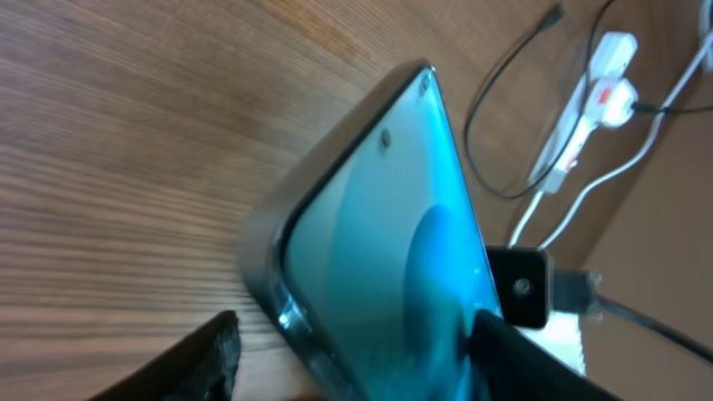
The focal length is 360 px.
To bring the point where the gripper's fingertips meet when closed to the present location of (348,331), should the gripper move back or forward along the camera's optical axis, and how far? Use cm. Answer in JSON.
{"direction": "back", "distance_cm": 3.0}

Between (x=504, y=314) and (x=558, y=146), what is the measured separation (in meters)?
0.345

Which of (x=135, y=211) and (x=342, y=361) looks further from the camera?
(x=135, y=211)

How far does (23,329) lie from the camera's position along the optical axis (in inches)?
8.39

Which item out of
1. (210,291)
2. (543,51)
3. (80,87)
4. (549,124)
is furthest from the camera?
(549,124)

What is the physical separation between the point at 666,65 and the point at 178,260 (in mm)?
755

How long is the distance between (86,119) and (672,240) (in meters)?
0.903

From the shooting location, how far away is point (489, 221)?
46.8 centimetres

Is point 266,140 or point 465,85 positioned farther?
point 465,85

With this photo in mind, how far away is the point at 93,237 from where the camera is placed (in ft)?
0.698

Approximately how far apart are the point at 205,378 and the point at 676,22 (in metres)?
0.748

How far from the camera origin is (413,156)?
3.25 inches

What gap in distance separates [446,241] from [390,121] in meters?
0.037

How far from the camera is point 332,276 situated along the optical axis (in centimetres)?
6.2

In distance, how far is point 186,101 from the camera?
0.691ft

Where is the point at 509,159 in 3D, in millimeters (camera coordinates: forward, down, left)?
(433, -50, -183)

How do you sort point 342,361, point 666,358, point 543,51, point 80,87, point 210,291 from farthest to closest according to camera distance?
1. point 666,358
2. point 543,51
3. point 210,291
4. point 80,87
5. point 342,361

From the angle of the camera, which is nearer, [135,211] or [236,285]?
[135,211]

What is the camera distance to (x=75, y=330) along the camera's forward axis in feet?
0.755

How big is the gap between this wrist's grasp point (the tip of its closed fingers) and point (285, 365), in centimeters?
30.8

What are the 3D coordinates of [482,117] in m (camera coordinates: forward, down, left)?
(0.370, -0.086, -0.129)

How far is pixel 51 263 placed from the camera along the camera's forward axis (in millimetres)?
206

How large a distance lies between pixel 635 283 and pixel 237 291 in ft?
2.556

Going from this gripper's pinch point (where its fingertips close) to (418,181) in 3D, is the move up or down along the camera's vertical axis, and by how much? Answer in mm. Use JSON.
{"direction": "up", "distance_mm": 38}

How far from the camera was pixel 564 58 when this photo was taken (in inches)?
16.05

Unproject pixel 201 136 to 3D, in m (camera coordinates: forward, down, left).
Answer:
(0.224, -0.040, 0.097)

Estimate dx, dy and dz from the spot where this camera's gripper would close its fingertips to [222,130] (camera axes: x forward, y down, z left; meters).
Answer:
(0.134, -0.079, 0.085)
